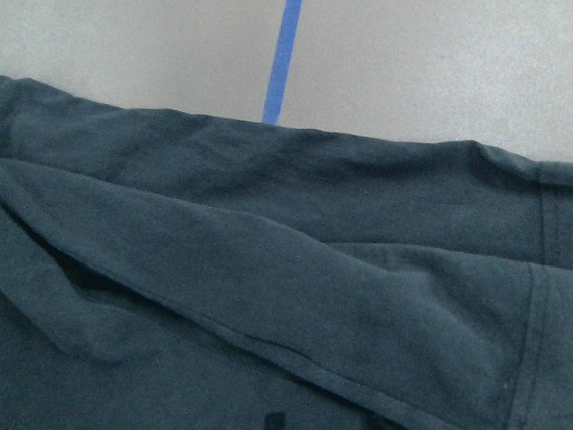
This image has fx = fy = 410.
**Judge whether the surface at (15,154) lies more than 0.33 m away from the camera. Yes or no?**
no

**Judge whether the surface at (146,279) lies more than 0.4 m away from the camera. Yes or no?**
no

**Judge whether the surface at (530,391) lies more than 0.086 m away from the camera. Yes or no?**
yes

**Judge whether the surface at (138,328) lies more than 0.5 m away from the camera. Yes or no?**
no

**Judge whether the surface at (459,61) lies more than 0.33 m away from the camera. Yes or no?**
no

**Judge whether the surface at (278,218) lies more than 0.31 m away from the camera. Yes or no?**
no

